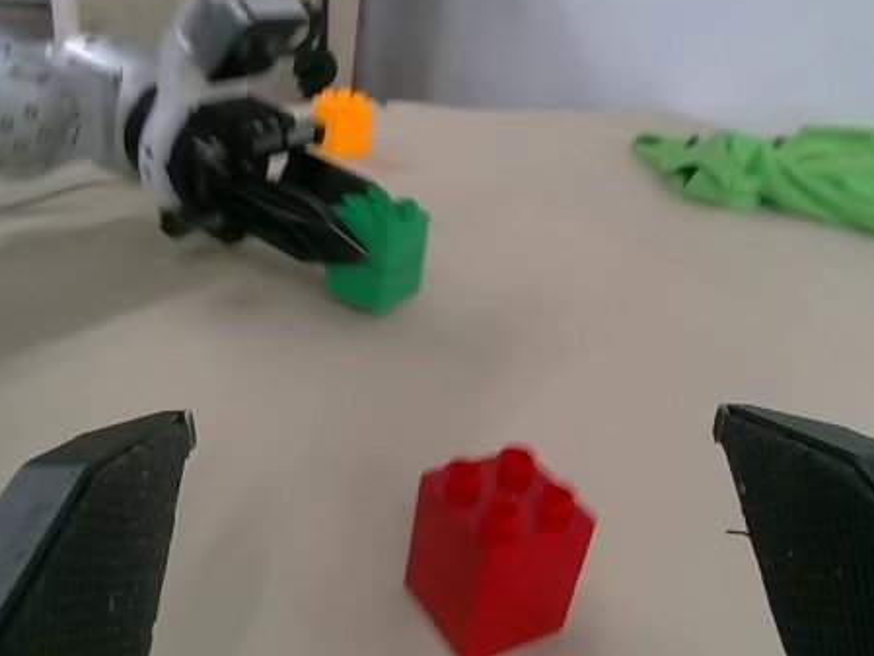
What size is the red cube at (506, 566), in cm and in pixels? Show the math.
True size ≈ 4.8 cm
Opposite edges: (463, 459), (534, 636)
Size in the image = sqrt((534 - 463)^2 + (636 - 459)^2) = 191 px
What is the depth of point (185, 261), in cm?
37.1
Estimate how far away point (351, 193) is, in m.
0.343
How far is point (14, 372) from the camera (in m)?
0.275
